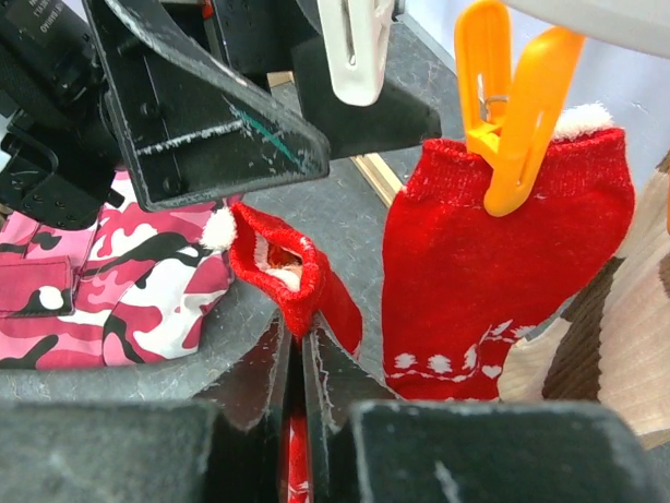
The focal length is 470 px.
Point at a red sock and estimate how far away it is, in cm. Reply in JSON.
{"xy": [483, 272], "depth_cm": 16.7}
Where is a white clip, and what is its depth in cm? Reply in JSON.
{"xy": [342, 30], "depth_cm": 14.1}
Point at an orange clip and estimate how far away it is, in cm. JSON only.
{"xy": [509, 136], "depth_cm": 12.3}
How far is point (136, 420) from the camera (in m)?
0.033
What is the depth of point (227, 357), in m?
0.453
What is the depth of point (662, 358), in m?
0.150
